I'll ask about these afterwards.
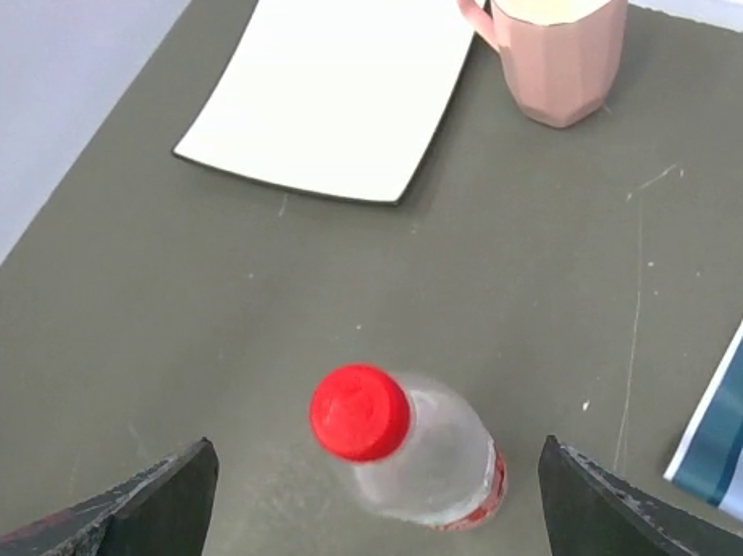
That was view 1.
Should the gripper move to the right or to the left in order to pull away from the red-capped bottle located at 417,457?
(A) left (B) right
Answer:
(A)
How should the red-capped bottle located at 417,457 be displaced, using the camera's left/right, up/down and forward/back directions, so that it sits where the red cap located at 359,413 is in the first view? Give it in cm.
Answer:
2.0cm to the left, 1.8cm up, 3.1cm back.
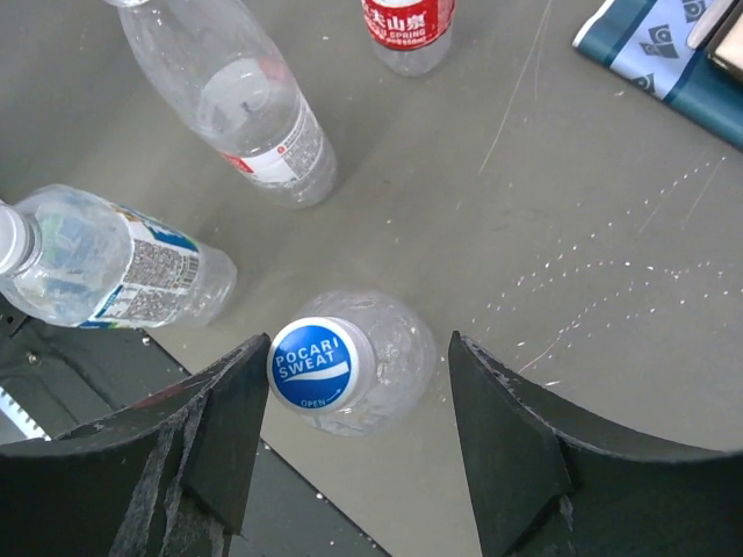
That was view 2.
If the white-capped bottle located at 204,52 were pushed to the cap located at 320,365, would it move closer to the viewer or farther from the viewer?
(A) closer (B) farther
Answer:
(A)
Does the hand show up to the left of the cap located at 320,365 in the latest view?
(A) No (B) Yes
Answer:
(A)
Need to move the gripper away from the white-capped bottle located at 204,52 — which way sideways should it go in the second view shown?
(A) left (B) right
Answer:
(B)
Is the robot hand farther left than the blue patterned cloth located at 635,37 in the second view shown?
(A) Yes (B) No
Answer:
(A)
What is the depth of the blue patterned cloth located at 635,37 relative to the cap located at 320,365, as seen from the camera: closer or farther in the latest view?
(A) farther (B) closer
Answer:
(A)
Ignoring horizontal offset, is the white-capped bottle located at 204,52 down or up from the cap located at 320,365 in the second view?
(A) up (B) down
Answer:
(A)
